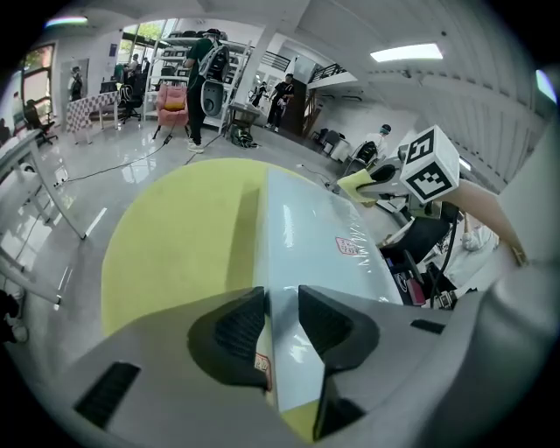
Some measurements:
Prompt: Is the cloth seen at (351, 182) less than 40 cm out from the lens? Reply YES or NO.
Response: YES.

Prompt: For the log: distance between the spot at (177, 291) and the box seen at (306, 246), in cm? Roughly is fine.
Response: 14 cm.

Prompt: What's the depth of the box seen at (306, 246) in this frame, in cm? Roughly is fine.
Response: 13 cm.

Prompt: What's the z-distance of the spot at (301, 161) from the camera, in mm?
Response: 3023 mm.

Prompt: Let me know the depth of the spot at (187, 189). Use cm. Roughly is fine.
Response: 19 cm.

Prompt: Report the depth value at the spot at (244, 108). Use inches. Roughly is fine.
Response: 81 in.

